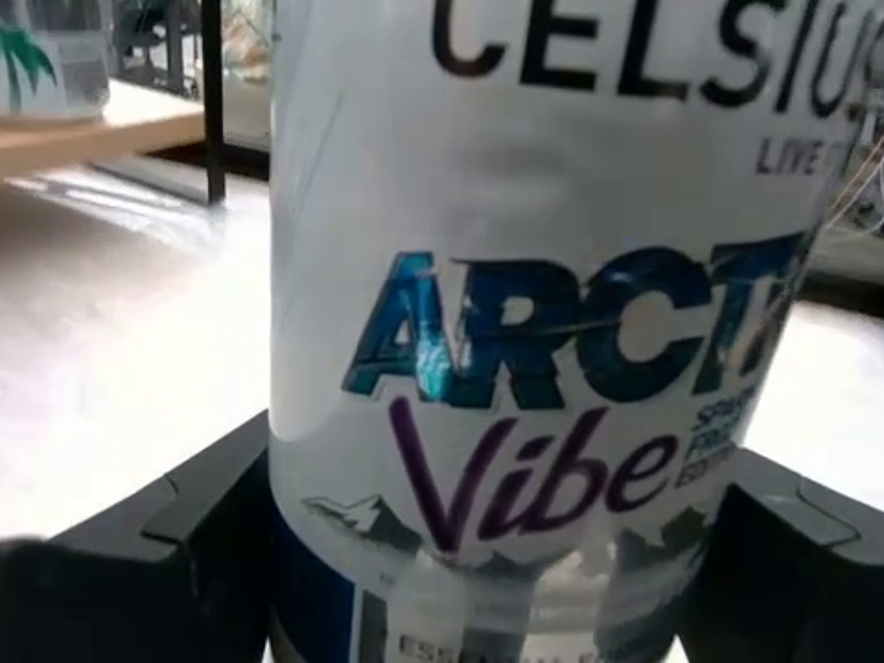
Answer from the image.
**camera view, up or down, to get the fingers pointed at the big white can at pixel <536, 315>**
up

